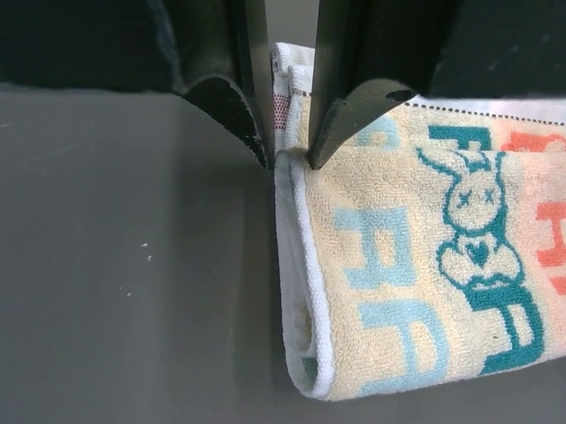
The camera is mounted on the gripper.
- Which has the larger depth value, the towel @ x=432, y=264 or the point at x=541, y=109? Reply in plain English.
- It's the point at x=541, y=109.
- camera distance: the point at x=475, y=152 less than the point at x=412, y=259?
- no
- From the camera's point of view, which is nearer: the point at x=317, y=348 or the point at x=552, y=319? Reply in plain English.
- The point at x=317, y=348, it seems.
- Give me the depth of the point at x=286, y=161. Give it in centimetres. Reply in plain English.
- Somewhere near 14.4 centimeters.
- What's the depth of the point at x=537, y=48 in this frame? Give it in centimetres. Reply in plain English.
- 3.1 centimeters, roughly.
